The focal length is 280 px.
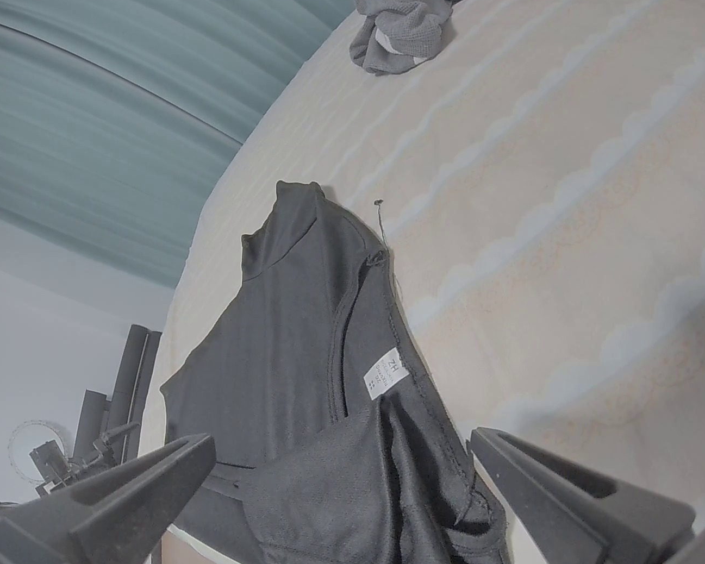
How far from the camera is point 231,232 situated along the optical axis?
25.04 inches

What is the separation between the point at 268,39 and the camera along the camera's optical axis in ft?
3.48

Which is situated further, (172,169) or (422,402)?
(172,169)

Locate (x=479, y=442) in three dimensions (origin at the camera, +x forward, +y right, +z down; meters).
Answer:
(0.081, 0.043, 0.053)

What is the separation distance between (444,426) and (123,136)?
2064 mm

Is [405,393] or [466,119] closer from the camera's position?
[405,393]

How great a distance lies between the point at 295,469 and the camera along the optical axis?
16.5cm

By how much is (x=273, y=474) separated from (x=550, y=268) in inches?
8.77

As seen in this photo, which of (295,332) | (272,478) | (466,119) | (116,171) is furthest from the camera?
(116,171)

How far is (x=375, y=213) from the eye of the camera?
0.781 feet

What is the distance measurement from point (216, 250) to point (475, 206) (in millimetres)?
683

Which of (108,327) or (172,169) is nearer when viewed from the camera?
(172,169)

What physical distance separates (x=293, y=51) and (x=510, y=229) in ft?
4.95

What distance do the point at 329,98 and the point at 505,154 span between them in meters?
0.44

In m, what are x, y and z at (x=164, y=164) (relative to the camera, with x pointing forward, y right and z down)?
(1.494, -1.181, -0.759)

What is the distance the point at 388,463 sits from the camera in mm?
130

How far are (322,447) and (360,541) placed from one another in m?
0.06

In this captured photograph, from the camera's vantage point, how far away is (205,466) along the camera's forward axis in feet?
0.25

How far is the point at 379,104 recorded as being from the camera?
31.4cm

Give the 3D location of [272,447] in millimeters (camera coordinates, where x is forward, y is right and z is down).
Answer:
(212, -67, 141)

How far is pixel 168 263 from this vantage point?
2214 millimetres

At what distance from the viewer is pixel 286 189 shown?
1.312ft

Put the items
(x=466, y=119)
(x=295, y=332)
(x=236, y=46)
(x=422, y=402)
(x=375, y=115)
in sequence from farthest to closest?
(x=236, y=46) → (x=375, y=115) → (x=295, y=332) → (x=466, y=119) → (x=422, y=402)
